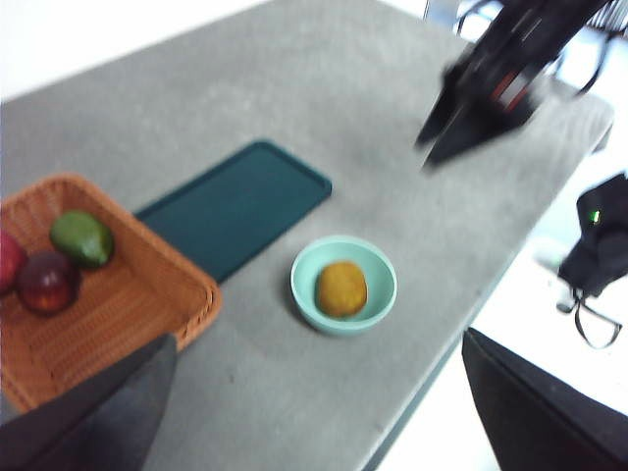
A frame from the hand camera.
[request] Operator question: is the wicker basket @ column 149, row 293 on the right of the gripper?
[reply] no
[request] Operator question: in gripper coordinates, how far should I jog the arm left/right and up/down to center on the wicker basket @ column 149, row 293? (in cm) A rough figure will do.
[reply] 20 cm to the left and 17 cm down
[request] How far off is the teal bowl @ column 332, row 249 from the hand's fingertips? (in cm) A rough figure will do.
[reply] 42 cm
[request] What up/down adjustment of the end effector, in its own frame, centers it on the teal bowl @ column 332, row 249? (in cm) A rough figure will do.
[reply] 13 cm down
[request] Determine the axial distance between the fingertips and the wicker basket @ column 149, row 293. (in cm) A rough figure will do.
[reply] 36 cm
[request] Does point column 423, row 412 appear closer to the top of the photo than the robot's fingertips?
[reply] no
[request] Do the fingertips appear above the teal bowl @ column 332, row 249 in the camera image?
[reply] no
